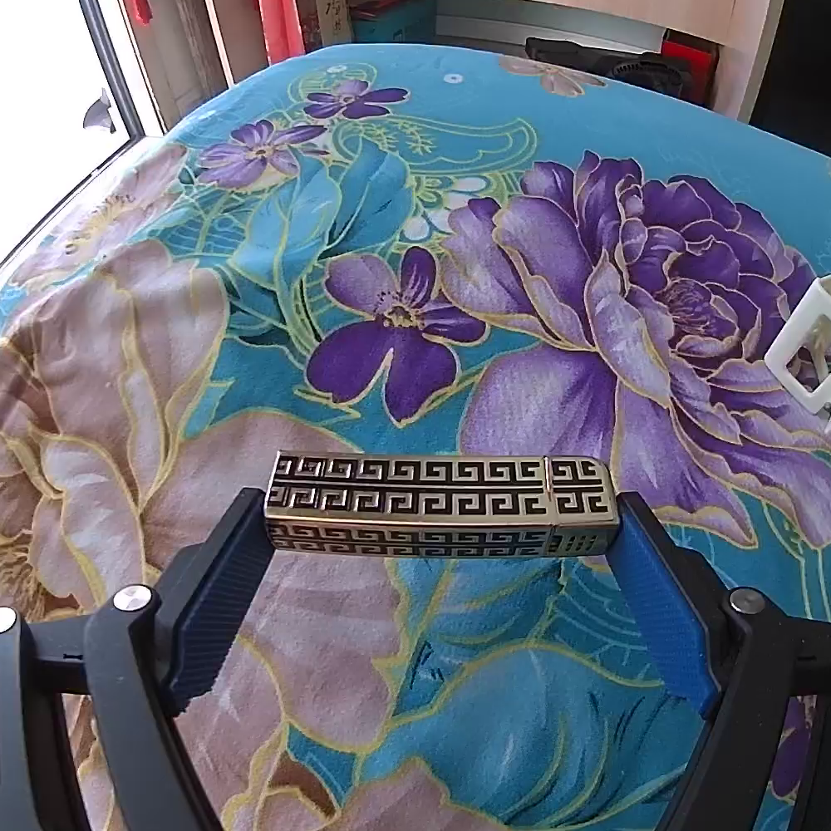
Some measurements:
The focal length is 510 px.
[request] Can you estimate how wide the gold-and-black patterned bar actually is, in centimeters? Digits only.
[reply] 2.3
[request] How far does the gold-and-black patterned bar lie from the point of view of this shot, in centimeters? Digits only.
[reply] 10.5
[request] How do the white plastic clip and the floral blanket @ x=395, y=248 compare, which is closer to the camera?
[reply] white plastic clip
